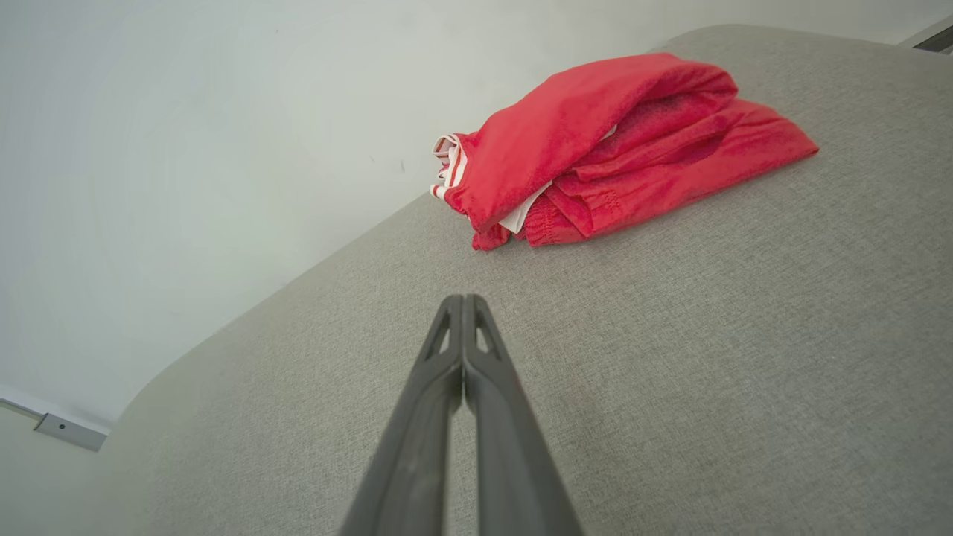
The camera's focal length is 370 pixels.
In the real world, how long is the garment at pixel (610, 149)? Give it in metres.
0.198 metres
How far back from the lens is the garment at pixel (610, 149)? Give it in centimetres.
23.7 centimetres
